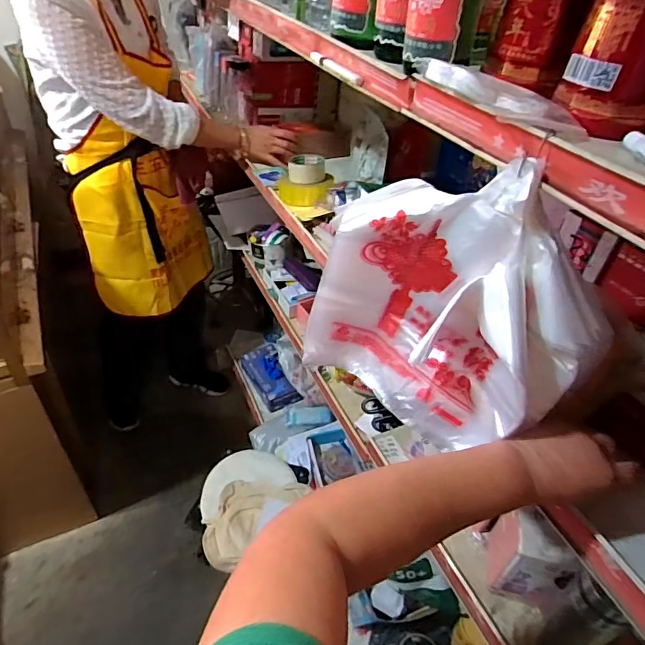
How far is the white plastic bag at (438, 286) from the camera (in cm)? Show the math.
Edge pixels: (304, 334), (611, 334)
Actual span ≈ 27.5 cm
Apparent span = 611 − 304 = 307 px
Focal length ≈ 470 px
Depth = focal length × actual span / apparent span = 470 × 27.5 / 307 = 42.1 cm
